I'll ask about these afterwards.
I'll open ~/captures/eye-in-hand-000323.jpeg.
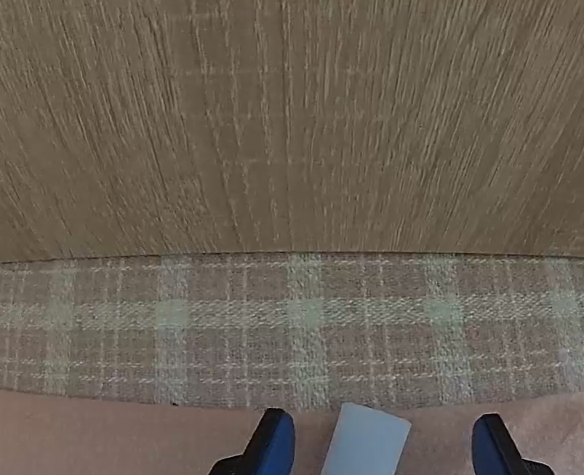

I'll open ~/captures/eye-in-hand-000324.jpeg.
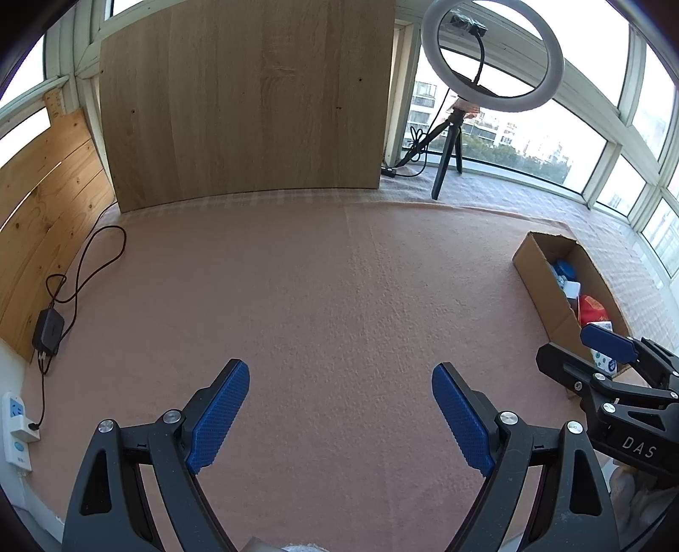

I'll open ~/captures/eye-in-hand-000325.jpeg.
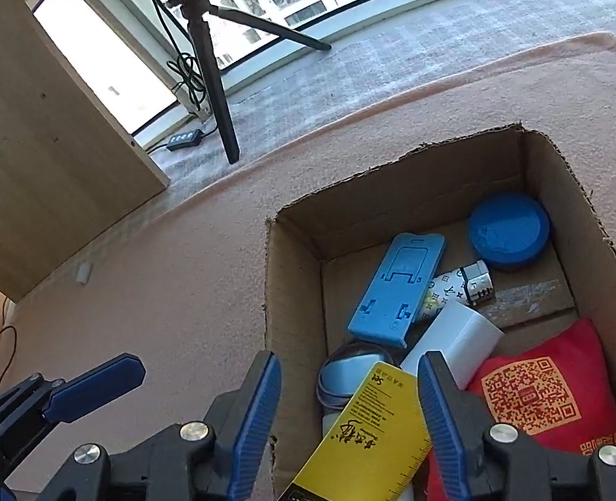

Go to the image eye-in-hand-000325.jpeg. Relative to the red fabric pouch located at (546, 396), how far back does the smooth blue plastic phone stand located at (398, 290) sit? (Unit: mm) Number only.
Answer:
87
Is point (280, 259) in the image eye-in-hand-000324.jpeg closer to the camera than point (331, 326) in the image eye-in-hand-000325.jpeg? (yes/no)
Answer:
No.
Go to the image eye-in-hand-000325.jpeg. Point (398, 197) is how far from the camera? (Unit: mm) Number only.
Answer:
219
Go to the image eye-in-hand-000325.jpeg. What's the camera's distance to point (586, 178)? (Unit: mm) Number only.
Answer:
198
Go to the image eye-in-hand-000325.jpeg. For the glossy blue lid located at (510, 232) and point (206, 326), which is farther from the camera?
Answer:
point (206, 326)
